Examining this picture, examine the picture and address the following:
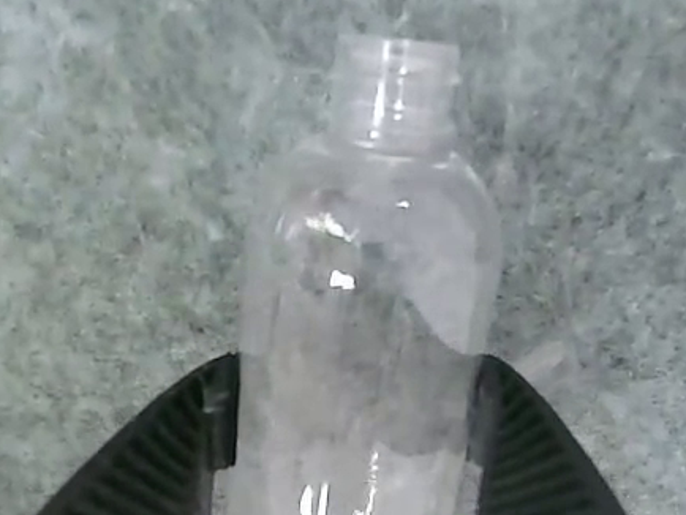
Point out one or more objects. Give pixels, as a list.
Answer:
- clear bottle [367, 302]

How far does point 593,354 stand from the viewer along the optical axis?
0.482 ft

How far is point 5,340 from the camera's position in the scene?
14.2 cm

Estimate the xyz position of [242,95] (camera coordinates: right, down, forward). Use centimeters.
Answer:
(-1.8, -2.9, 12.7)

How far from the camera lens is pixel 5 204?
0.132m

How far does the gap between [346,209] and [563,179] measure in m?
0.043

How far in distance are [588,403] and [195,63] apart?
105 mm

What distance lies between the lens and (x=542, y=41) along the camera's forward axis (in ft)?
0.409

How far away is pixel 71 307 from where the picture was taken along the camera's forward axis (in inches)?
5.50

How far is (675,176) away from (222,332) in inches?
3.62

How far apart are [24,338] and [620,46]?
12.4cm

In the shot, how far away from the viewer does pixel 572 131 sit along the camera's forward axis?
5.14 inches

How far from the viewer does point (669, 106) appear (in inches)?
5.08

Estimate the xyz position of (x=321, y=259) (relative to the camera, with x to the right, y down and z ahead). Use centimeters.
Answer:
(-0.4, 0.0, 12.4)

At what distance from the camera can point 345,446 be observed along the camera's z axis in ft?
0.450
